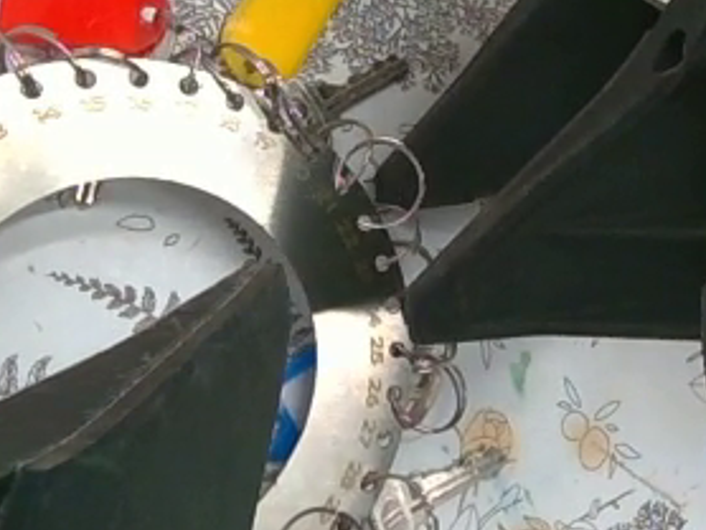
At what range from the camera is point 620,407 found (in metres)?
0.306

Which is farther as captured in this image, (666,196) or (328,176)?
(328,176)

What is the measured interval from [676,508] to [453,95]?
152 millimetres

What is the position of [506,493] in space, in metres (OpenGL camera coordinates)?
(0.044, -0.064, -0.284)

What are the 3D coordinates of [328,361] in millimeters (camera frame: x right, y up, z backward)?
(-5, -23, -253)

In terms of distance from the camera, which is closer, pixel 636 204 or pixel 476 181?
pixel 636 204

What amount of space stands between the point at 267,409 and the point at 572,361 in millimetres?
173

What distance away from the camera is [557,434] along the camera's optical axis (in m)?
0.294

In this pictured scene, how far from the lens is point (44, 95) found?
0.765 feet

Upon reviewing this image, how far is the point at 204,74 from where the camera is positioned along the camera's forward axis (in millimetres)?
244

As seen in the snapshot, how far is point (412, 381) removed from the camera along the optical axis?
266 mm

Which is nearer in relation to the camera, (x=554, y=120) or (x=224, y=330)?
(x=224, y=330)

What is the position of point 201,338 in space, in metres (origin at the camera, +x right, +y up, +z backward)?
(-0.017, -0.008, -0.117)

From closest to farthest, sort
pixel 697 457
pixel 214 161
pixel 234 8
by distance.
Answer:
1. pixel 214 161
2. pixel 234 8
3. pixel 697 457

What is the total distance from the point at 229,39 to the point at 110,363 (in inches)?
6.53

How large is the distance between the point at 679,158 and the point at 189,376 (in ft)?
0.394

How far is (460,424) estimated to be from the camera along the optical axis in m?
0.281

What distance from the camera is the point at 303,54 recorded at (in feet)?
0.884

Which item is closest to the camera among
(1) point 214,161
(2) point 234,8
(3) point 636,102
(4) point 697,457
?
(3) point 636,102

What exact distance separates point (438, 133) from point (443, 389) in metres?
0.070

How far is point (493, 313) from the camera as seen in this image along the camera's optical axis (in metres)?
0.211

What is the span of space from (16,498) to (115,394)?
0.084 ft

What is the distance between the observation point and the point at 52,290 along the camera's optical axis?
0.239 meters
